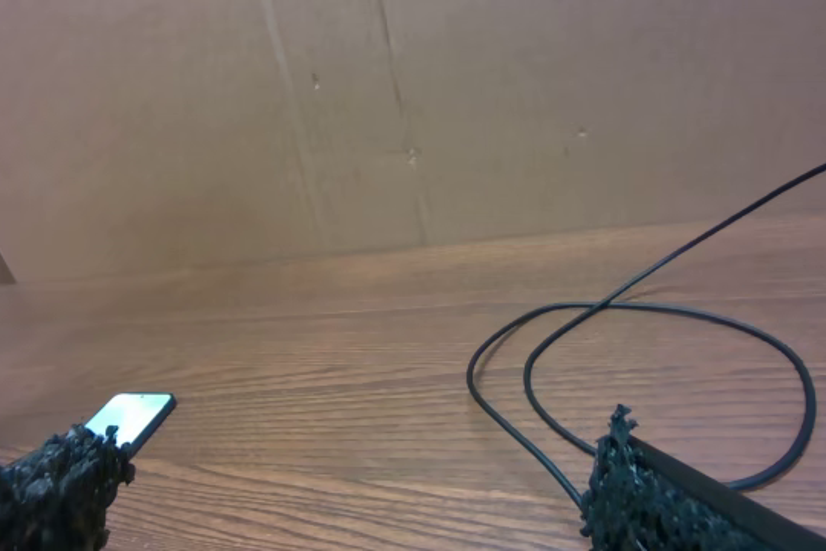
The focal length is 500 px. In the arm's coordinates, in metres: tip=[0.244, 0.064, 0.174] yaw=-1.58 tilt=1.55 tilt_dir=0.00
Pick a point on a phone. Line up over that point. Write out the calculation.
Phone: at (136, 412)
Spot straight below the gripper: below the picture
Gap right in the picture ≈ -0.250 m
Gap up in the picture ≈ 0.277 m
Picture right, in the arm's axes = (cos(yaw), sin(yaw)) = (cos(-1.58), sin(-1.58)) = (-0.009, -1.000)
Picture up, in the arm's axes = (-sin(yaw), cos(yaw)) = (1.000, -0.009)
Move = gap right × picture right + gap up × picture up = -0.250 × (-0.009, -1.000) + 0.277 × (1.000, -0.009) = (0.279, 0.248) m
New position = tip + move = (0.244, 0.064) + (0.279, 0.248) = (0.523, 0.312) m
Distance to move = √(0.279² + 0.248²) = 0.373 m
Lined up to begin with (within 0.02 m)? 0.373 ≥ 0.02, so no
